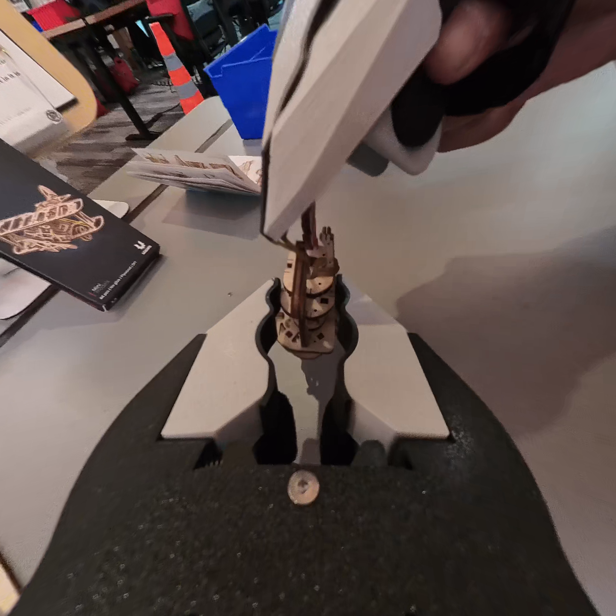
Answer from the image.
distance from camera to the tan slotted-disc wooden model at (305,312)?
A: 82.0 centimeters B: 23.0 centimeters C: 12.2 centimeters D: 43.4 centimeters
Answer:
C: 12.2 centimeters
Hey, which is nearer the camera, point (125,82) or point (326,269)?
A: point (125,82) B: point (326,269)
Answer:
B: point (326,269)
Say the depth of point (525,99).
A: 53.5 centimeters B: 12.3 centimeters C: 111.7 centimeters D: 25.6 centimeters
Answer:
B: 12.3 centimeters
Point (360,109) is how far from the camera?
A: 12.2 centimeters B: 6.4 centimeters
Answer:
B: 6.4 centimeters
How far off is point (27,242) from whoever took this picture?
A: 11.5 centimeters B: 24.3 centimeters C: 51.3 centimeters
Answer:
B: 24.3 centimeters
Point (317,355) and point (442,69): which one is nearer to the camera?
A: point (317,355) B: point (442,69)
Answer:
B: point (442,69)
How far is point (525,99) away from the tan slotted-disc wooden model at (305,312)?
A: 25.8 centimeters B: 8.2 centimeters C: 4.6 centimeters D: 14.5 centimeters
Answer:
D: 14.5 centimeters
